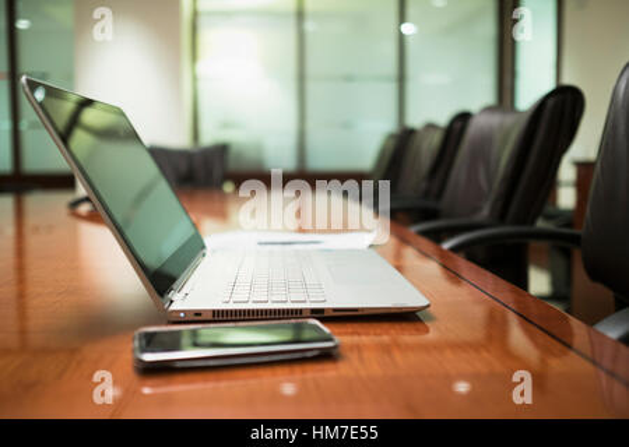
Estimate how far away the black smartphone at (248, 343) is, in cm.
44.7
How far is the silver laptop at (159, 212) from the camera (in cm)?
60.4
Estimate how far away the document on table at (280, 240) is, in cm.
101.2
